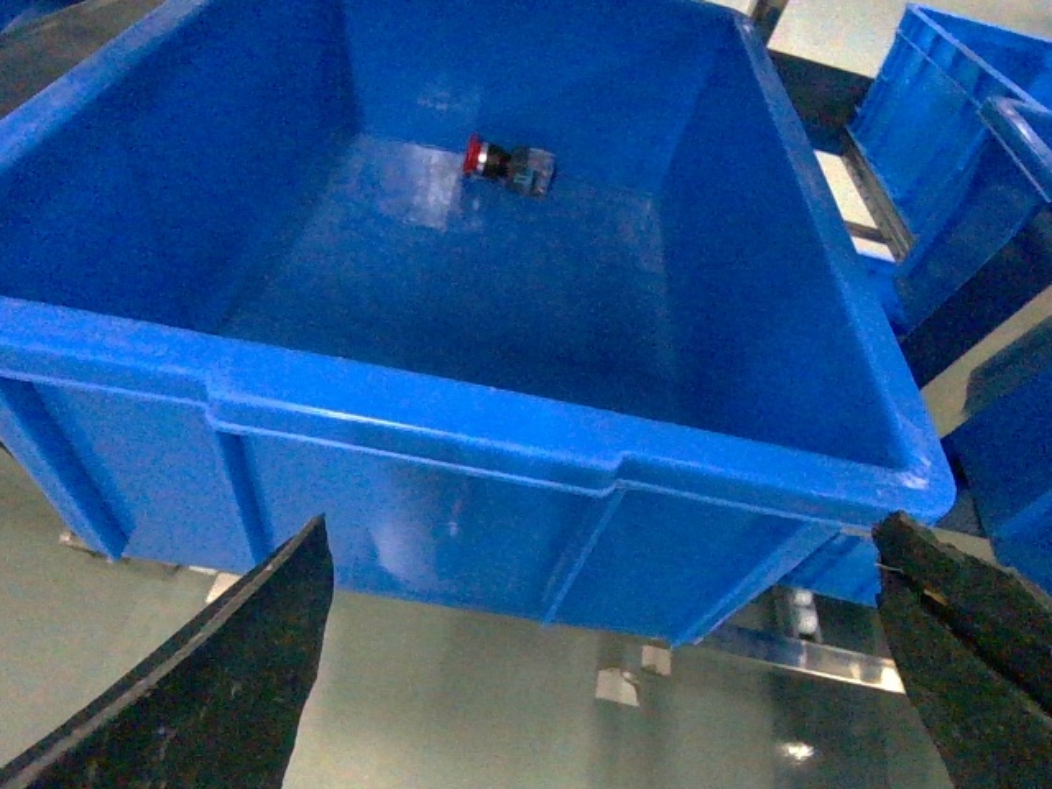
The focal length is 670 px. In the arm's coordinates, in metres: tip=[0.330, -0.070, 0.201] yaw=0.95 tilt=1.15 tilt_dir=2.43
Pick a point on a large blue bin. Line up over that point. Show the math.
Large blue bin: at (543, 462)
Going straight down, the gripper lands at: (472, 772)
Gap right in the picture ≈ 0.005 m
Gap up in the picture ≈ 0.063 m
Picture right, in the arm's axes = (cos(yaw), sin(yaw)) = (cos(0.95), sin(0.95)) = (0.582, 0.813)
Picture up, in the arm's axes = (-sin(yaw), cos(yaw)) = (-0.813, 0.582)
Move = gap right × picture right + gap up × picture up = 0.005 × (0.582, 0.813) + 0.063 × (-0.813, 0.582) = (-0.048, 0.041) m
Goal = tip + move = (0.330, -0.070) + (-0.048, 0.041) = (0.282, -0.029) m
Distance to move = √((-0.048)² + 0.041²) = 0.063 m
Lined up to begin with (within 0.02 m)? 0.063 ≥ 0.02, so no
